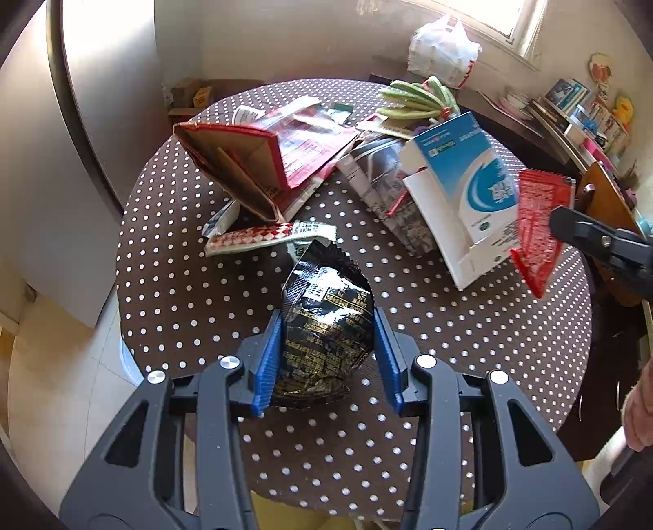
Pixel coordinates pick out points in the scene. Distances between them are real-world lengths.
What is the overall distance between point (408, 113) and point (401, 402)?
0.23m

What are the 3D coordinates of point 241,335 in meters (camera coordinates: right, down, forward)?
(-0.052, 0.049, 0.140)

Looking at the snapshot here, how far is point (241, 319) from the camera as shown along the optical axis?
146mm

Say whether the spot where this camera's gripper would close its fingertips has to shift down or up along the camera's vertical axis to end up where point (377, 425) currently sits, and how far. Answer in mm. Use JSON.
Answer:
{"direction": "down", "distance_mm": 66}

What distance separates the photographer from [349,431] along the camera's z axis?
0.12m

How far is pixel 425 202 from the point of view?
177 mm

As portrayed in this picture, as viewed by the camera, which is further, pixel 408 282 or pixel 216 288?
pixel 408 282

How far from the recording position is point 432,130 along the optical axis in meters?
0.18

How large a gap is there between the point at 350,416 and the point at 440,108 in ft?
0.87

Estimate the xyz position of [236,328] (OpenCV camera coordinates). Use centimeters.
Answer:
(-5.6, 4.6, 14.2)

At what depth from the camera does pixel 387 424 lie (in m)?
0.12

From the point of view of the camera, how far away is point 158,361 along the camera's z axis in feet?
0.39

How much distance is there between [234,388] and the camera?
0.224 feet

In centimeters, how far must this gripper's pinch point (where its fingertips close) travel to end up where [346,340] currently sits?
1.8

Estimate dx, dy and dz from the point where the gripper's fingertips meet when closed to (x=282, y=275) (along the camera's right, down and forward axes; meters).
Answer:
(-0.031, -0.020, 0.036)

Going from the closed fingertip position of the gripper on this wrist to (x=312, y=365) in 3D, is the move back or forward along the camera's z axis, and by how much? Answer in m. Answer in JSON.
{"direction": "back", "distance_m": 0.019}

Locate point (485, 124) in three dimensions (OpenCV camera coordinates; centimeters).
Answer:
(57.8, -47.7, 70.2)

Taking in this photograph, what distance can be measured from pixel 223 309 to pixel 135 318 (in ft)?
0.22

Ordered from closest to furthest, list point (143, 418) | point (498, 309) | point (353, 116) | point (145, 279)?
point (143, 418) < point (145, 279) < point (498, 309) < point (353, 116)

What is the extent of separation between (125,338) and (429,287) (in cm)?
22.3

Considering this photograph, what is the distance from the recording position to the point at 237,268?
6.45 inches

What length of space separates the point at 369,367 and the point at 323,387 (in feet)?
0.15

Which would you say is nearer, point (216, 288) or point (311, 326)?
point (311, 326)

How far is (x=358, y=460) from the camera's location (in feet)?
0.35

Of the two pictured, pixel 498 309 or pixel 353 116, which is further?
pixel 353 116

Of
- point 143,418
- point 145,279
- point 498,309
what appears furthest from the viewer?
point 498,309

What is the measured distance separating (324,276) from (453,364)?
4.36 inches
